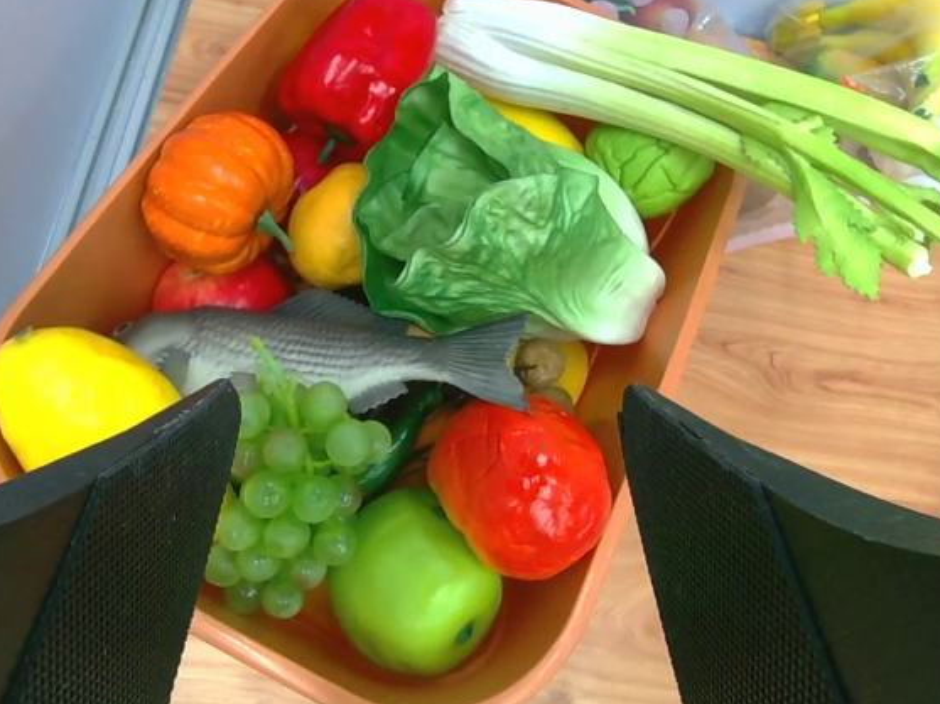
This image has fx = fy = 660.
The gap from the gripper tips to the orange bin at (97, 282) is around 228 millimetres.
Right now, the yellow lemon at (63, 387) is 167 millimetres from the gripper tips.
